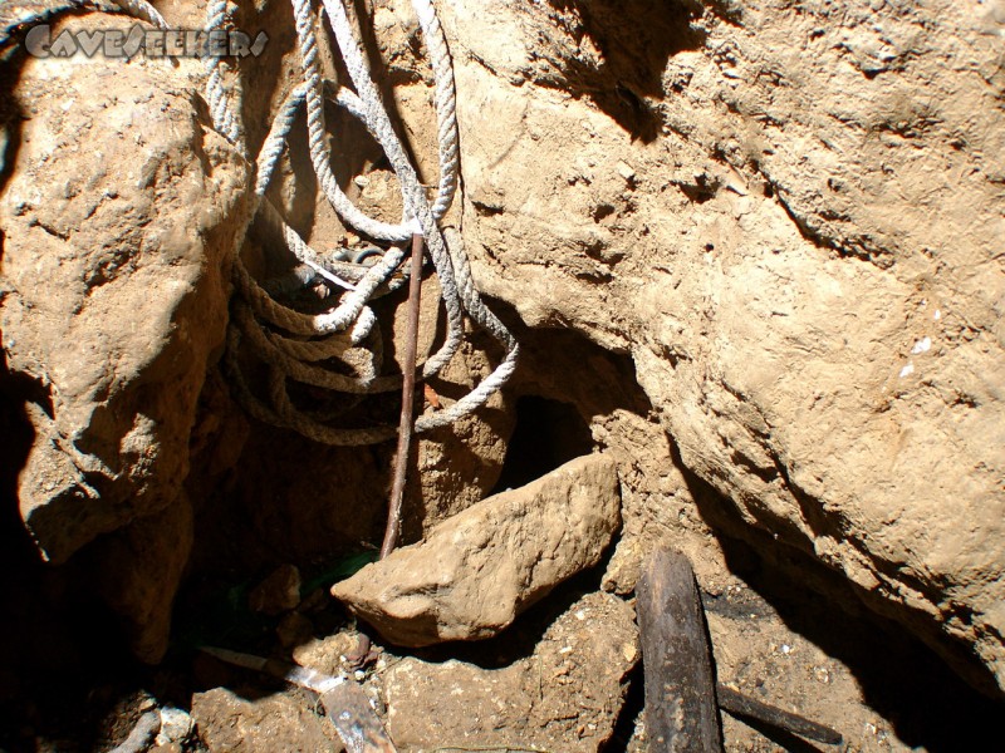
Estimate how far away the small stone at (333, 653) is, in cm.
83.6
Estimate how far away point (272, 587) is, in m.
0.853
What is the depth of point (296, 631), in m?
0.842
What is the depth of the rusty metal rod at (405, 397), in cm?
83.0
